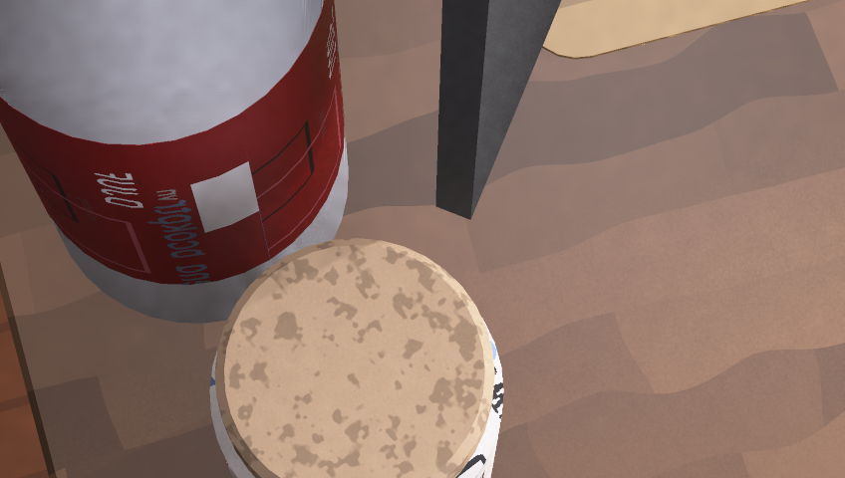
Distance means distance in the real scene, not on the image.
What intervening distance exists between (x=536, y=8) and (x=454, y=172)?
37 millimetres

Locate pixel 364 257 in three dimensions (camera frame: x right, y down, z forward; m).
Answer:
(-0.012, 0.004, 0.501)

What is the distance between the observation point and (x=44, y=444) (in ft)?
2.014

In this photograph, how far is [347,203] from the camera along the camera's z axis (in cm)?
62.9

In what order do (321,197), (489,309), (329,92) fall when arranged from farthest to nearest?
(489,309)
(321,197)
(329,92)

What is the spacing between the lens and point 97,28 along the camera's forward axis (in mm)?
430

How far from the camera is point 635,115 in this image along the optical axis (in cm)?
63.6

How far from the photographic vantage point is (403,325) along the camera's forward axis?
0.498m

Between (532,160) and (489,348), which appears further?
(532,160)

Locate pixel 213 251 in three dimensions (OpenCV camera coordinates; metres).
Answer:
(-0.047, 0.003, 0.558)

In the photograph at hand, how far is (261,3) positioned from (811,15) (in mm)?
240

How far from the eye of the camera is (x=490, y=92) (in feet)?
1.510

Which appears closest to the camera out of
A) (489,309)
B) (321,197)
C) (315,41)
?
(315,41)

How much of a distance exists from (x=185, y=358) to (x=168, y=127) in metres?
0.159

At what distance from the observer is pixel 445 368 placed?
1.625 ft

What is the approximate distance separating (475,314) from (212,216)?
67 mm

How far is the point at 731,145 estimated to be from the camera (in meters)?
0.634

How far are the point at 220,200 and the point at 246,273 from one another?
64 mm

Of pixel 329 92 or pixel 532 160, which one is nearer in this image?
pixel 329 92

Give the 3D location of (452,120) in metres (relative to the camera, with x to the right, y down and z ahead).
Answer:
(0.006, -0.022, 0.466)

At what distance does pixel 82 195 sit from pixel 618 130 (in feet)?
0.549

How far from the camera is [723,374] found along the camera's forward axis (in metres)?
0.618

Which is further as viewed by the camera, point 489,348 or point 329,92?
point 329,92
